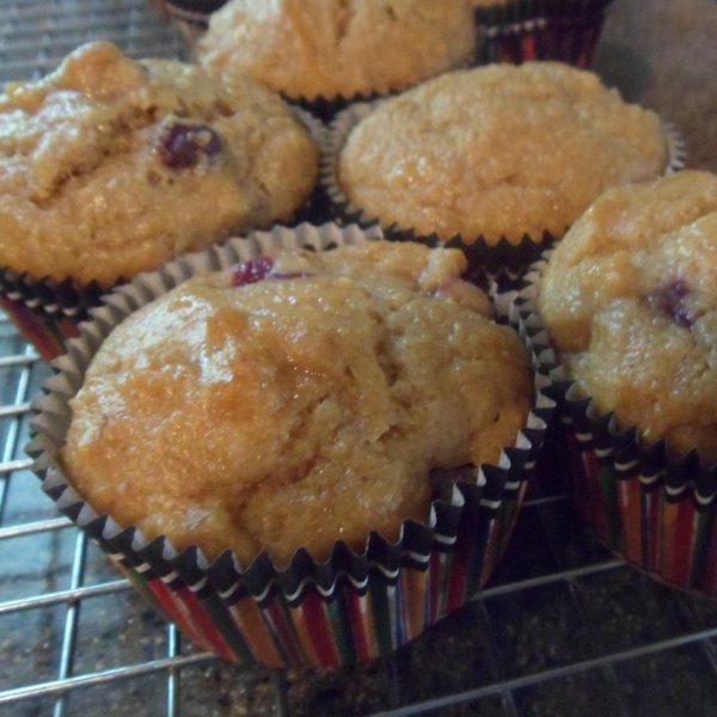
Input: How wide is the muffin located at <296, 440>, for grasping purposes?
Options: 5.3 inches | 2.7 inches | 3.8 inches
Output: 2.7 inches
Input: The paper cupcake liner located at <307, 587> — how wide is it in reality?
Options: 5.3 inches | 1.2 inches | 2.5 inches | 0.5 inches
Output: 2.5 inches
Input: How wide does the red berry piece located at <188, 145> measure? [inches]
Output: 0.4 inches
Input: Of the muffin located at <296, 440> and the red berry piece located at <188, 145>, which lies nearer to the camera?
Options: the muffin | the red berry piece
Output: the muffin
